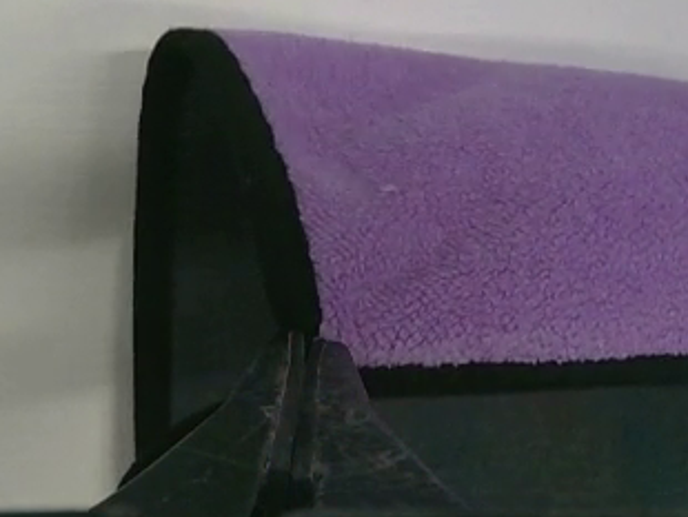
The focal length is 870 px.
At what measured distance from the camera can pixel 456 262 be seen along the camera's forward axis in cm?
16.9

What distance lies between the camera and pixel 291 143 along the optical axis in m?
0.166

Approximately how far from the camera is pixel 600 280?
0.610ft

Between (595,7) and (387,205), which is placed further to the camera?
(595,7)

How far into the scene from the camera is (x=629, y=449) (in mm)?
286

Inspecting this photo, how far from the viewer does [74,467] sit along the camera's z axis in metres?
0.216

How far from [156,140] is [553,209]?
97 mm

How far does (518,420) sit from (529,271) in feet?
0.333

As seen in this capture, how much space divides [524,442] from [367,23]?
134mm

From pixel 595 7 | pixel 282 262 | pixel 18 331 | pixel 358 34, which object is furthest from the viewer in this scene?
pixel 595 7

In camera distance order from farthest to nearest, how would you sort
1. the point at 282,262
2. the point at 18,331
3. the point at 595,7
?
1. the point at 595,7
2. the point at 18,331
3. the point at 282,262

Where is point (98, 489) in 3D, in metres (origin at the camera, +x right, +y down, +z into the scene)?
(-0.062, 0.058, 0.219)

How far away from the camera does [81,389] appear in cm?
21.6

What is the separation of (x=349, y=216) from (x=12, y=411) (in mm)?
104

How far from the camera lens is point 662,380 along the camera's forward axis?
7.60 inches

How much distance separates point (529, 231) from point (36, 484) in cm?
13.3

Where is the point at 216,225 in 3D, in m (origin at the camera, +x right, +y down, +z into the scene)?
(-0.031, -0.008, 0.215)

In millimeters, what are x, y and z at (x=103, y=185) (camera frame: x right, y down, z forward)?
(-60, -18, 215)

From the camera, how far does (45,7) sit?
20.7 centimetres

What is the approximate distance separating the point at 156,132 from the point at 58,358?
0.061 metres

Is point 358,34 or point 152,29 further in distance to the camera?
point 358,34

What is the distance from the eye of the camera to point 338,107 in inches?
7.04
